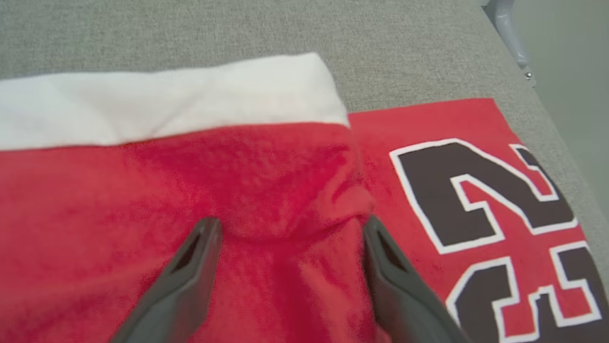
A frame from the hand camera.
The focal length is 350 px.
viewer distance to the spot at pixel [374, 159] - 5.6 inches.
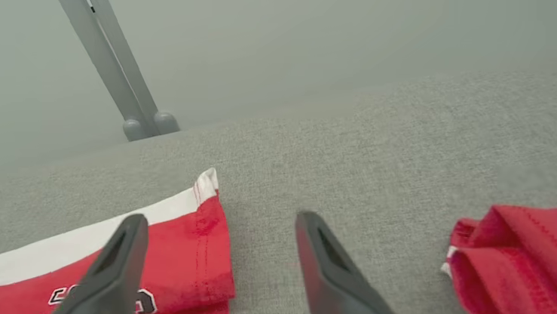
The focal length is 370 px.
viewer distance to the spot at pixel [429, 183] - 9.9 inches.
